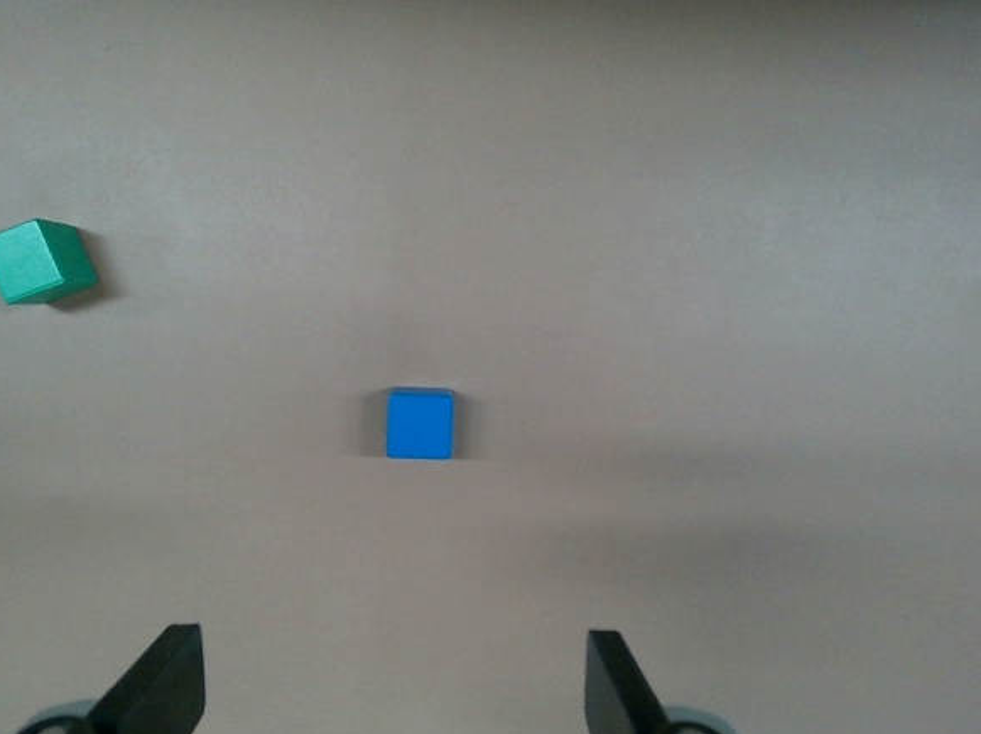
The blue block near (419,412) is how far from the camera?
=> Roughly 0.491 metres
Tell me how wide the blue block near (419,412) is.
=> Roughly 0.049 metres
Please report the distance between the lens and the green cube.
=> Roughly 0.471 metres
